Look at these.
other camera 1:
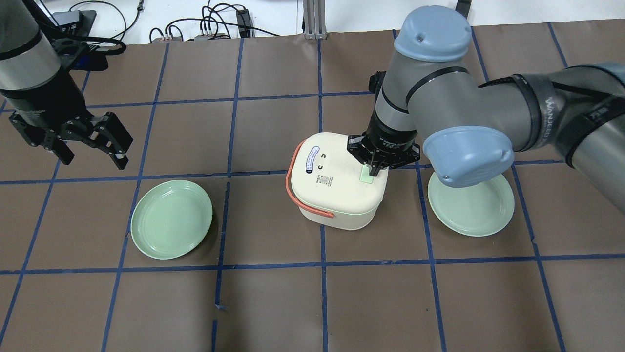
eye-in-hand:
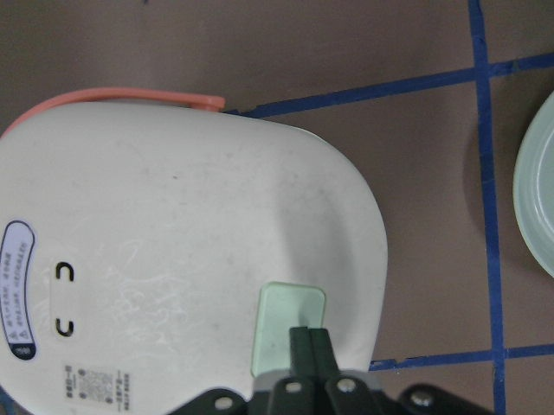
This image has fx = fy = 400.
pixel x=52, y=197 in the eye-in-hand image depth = 160 millimeters
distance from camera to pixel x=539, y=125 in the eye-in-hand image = 287 millimeters
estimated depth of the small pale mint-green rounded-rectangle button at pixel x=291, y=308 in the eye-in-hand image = 158 millimeters
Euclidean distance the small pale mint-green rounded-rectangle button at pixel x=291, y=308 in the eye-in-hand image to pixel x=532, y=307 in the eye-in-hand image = 277 millimeters
